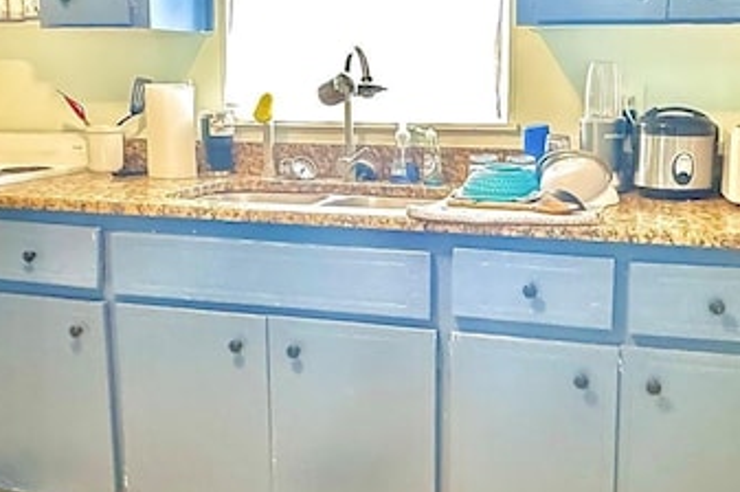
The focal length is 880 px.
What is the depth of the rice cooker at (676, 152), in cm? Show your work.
Edges: (677, 106), (677, 198)
Actual size ≈ 23.5 cm
Apparent size = 198 - 106 = 92 px
Distance = focal length * actual size / apparent size = 880 * 23.5 / 92 = 224.8 cm
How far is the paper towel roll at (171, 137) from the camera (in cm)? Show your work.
Edges: (169, 82), (173, 180)
Actual size ≈ 31.0 cm
Apparent size = sqrt((173 - 169)^2 + (180 - 82)^2) = 98 px
Distance = focal length * actual size / apparent size = 880 * 31.0 / 98 = 278.4 cm
